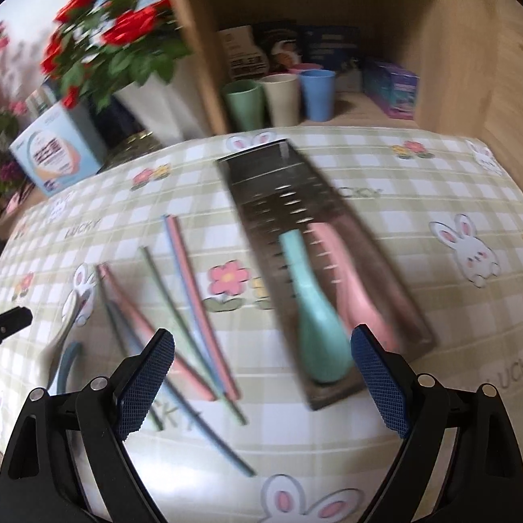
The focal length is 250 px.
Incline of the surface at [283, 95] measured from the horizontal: 82°
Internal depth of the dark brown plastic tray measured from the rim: 4 cm
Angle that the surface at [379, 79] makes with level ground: 89°
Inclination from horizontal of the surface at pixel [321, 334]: 13°
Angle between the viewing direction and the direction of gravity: 35°
